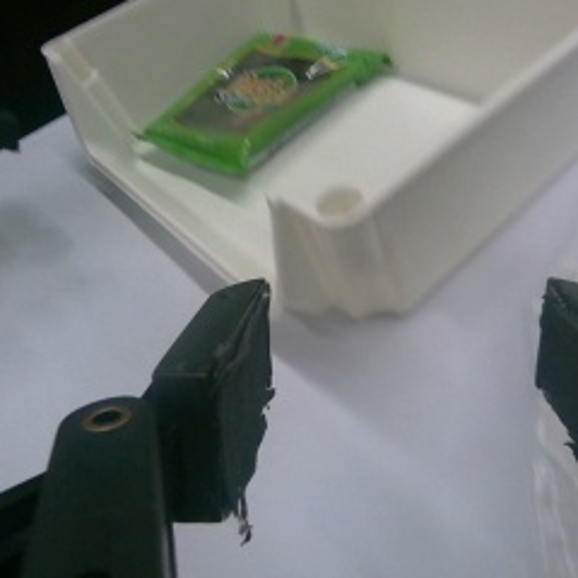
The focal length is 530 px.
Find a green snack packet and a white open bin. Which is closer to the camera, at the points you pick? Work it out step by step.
Green snack packet: pixel (254, 85), depth: about 36.0 cm
White open bin: pixel (357, 227), depth: about 16.7 cm
Comparison: 16.7 < 36.0
Closer to the camera: white open bin
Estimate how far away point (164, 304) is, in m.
0.275
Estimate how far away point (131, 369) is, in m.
0.252
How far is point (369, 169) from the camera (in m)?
0.309
